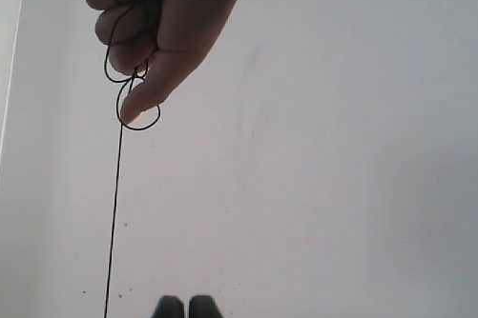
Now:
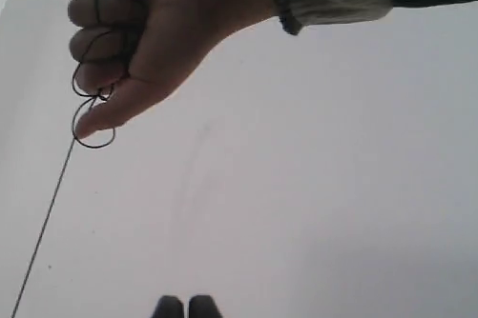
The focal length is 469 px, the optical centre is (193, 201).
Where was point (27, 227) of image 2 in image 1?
[101, 191]
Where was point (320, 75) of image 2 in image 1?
out of view
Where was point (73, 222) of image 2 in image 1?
[143, 179]
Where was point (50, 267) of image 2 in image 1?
[130, 226]
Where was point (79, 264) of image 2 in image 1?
[156, 218]
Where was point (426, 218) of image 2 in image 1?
out of view
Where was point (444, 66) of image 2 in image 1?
out of view
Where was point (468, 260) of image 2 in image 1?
out of view
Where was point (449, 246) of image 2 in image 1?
out of view
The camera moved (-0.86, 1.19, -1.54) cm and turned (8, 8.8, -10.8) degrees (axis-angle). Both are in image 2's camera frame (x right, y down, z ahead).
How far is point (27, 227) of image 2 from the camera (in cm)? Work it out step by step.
Same point in image 1: (101, 191)
Lens distortion: small
Corrected for the turn = (101, 191) rotated by (-8, -8.8, 10.8) degrees = (20, 232)
Parallax in x = 20 - 27 = -7 px, too small to triangulate
Depth ~ 92.0 cm
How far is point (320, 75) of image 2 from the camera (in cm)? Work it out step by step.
Same point in image 1: out of view, so can't triangulate
Depth ~ 82.7 cm
